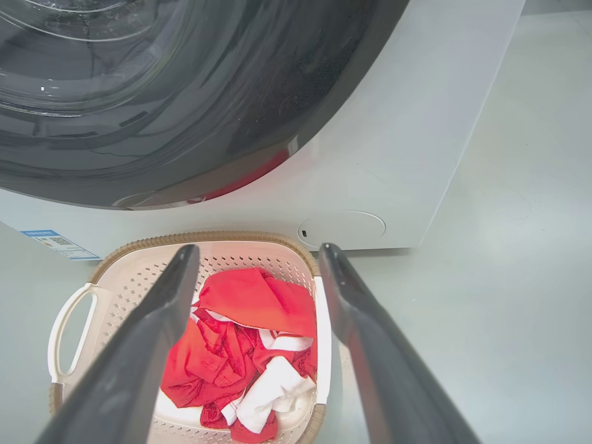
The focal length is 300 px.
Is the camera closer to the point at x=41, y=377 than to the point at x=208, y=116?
No.
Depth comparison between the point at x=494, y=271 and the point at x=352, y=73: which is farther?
The point at x=494, y=271.
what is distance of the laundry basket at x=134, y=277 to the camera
36.5 centimetres.
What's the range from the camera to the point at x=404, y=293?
41.8 centimetres.
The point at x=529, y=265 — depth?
40.8 centimetres.
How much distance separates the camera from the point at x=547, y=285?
38.9 centimetres.
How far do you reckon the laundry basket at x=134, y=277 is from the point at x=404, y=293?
35.8 centimetres.
